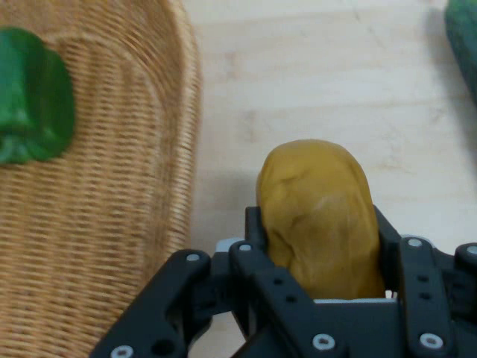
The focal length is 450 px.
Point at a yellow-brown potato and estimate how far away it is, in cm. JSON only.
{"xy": [320, 216], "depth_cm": 16.5}
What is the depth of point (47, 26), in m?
0.333
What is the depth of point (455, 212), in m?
0.277
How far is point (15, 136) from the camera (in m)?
0.288
